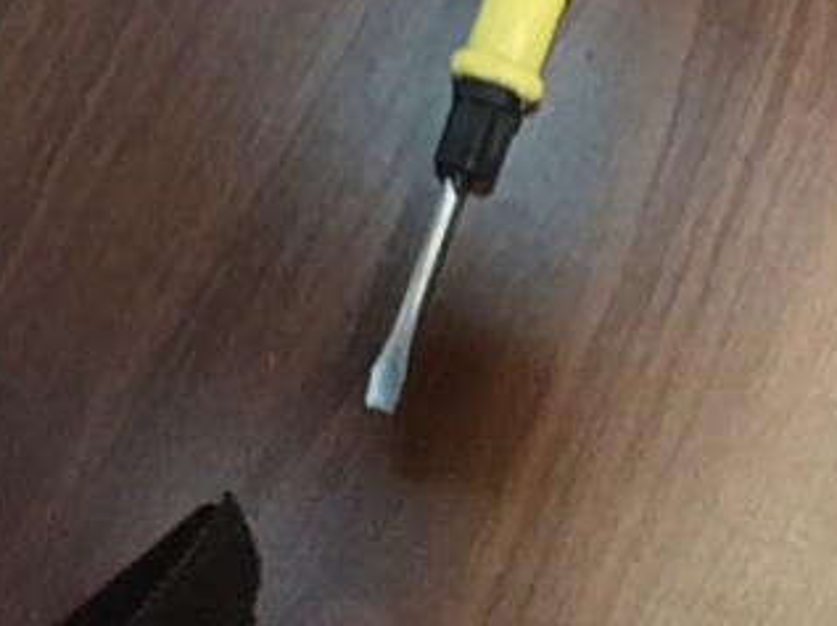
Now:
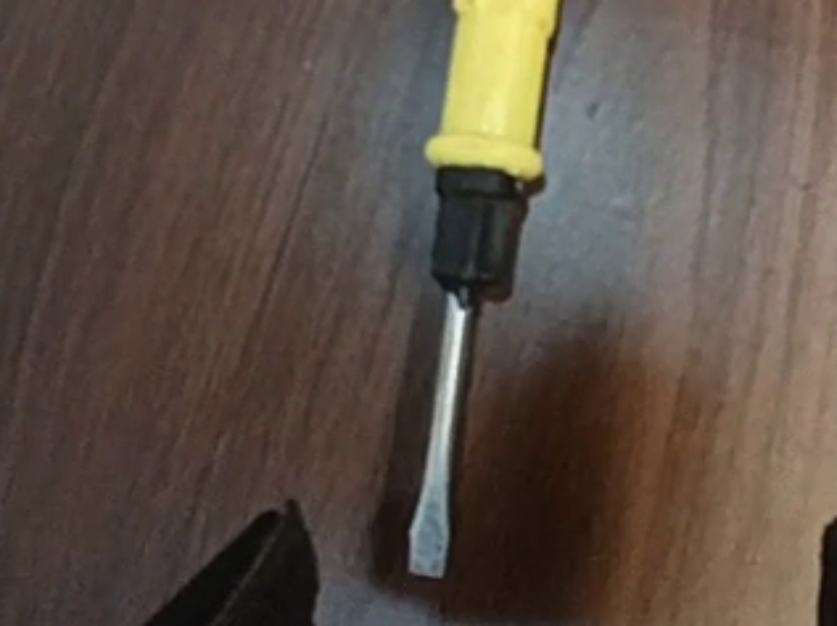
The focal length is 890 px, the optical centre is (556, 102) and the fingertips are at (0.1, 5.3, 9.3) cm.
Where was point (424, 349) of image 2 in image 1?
[411, 223]
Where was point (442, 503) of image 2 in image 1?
[404, 350]
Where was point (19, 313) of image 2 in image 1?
[59, 126]
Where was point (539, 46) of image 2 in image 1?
out of view
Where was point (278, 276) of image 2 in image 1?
[300, 137]
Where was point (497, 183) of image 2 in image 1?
[505, 99]
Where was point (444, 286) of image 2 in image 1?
[443, 172]
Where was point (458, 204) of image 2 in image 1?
[470, 108]
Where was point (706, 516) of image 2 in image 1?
[611, 410]
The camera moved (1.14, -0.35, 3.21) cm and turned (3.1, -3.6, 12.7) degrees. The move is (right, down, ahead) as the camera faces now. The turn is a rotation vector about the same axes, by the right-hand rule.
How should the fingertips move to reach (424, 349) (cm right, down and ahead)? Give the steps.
Match in image 1: (411, 223)
Lens distortion: small
With the camera's turn undone = (411, 223) rotated by (-3.1, 3.6, -12.7) degrees = (502, 294)
Parallax in x = 502 - 424 = 78 px
Pixels from centre = 502 - 556 = -54 px
Depth = (focal length * move right - pixels from centre * move ahead) / parallax = (890 * 1.14 - (-54) * 3.21) / 78 = (1014.6 - (-173.34)) / 78 = 1187.94 / 78 = 15.2 cm
Right of the camera = (x - centre x) * depth / focal length = (424 - 556) * 15.2 / 890 = -2.3 cm
Down from the camera = (y - centre y) * depth / focal length = (349 - 102) * 15.2 / 890 = 4.2 cm
From the fingertips = (right, down, depth) - fingertips = (-2.3, 4.2, 15.2) - (0.1, 5.3, 9.3) = (-2.4, -1.1, 5.9) cm
Is that point where the fingertips would close? no
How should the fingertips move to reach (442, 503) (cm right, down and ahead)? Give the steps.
Match in image 1: (404, 350)
Lens distortion: too large to triangulate
Estimated depth ~ 13.2 cm
Right of the camera ~ -1.8 cm
Down from the camera ~ 6.4 cm
From the fingertips = (right, down, depth) - fingertips = (-1.8, 6.4, 13.2) - (0.1, 5.3, 9.3) = (-1.9, 1.1, 3.9) cm
Is that point where the fingertips would close? no
